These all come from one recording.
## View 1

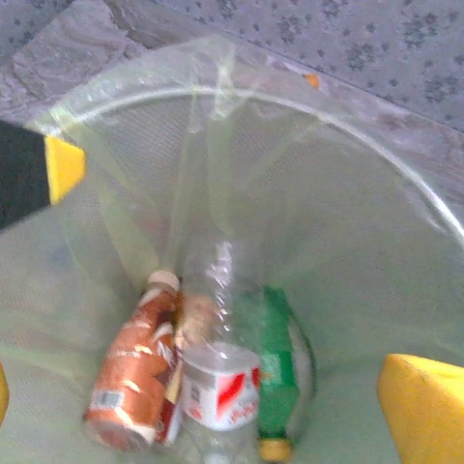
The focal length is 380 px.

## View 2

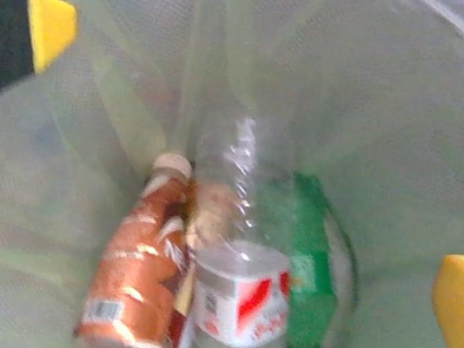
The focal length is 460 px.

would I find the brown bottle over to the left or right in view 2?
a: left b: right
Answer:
a: left
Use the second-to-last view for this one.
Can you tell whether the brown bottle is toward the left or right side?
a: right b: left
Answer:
b: left
